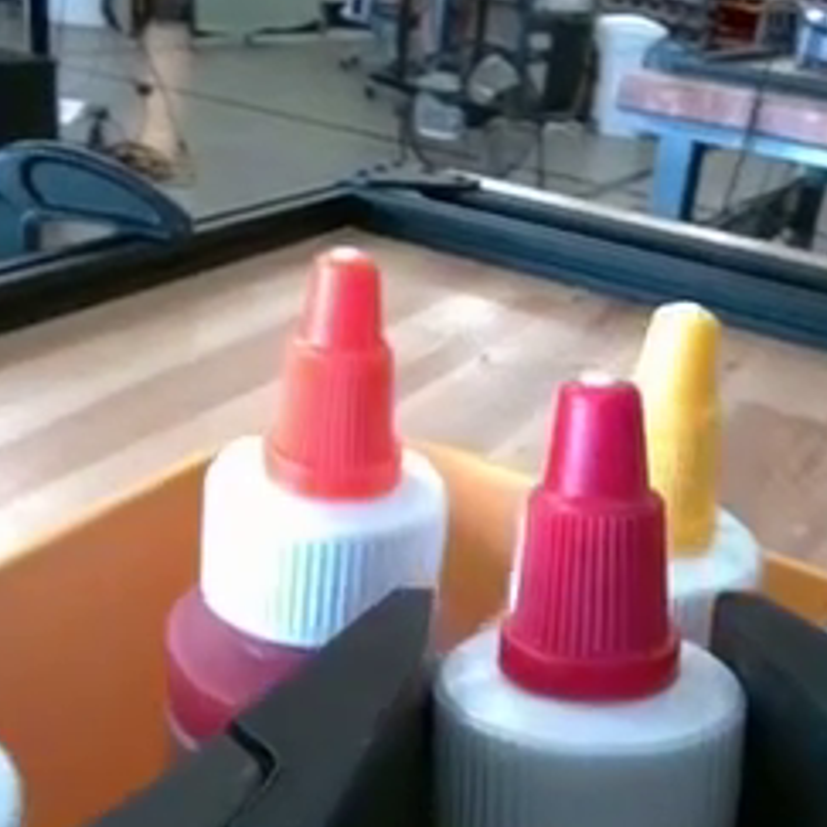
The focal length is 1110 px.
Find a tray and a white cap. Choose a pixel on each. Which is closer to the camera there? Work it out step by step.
Tray: at (25, 648), depth ~ 13.7 cm
White cap: at (304, 556), depth ~ 11.2 cm
Depths: 11.2 < 13.7
Closer to the camera: white cap
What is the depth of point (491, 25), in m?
4.99
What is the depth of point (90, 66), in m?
4.64
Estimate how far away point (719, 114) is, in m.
1.51
